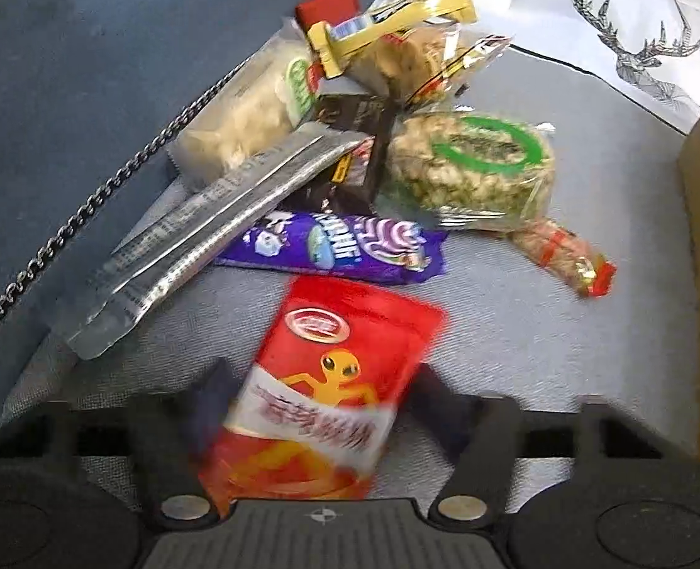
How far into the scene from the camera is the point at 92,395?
0.153 m

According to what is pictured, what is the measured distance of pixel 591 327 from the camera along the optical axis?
19.5 cm

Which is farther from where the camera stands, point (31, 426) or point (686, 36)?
point (686, 36)

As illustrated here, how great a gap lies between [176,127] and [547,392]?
0.205 m

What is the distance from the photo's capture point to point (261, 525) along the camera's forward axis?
55 millimetres

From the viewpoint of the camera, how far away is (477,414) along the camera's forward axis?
0.089 m

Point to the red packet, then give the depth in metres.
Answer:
(329,393), 0.136 metres

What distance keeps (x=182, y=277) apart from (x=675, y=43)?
1.788ft

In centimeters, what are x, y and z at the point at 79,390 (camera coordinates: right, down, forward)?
(-10.1, 4.1, 15.3)

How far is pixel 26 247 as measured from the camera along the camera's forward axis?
141 mm

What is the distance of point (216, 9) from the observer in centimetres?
20.0

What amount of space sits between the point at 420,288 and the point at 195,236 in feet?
0.310

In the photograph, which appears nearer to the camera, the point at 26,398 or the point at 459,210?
the point at 26,398

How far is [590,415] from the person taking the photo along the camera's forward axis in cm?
8.2

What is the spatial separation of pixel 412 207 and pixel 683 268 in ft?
0.555

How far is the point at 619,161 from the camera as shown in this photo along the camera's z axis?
10.64 inches

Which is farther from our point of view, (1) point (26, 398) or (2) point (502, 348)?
(2) point (502, 348)

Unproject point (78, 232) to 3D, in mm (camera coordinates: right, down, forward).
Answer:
(-110, -20, 169)
